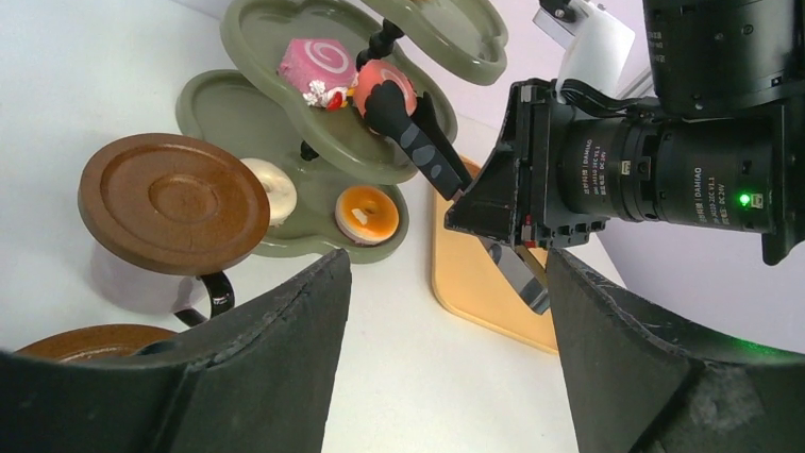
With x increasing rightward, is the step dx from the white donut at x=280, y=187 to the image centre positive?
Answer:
Yes.
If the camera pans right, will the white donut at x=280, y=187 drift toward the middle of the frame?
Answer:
No.
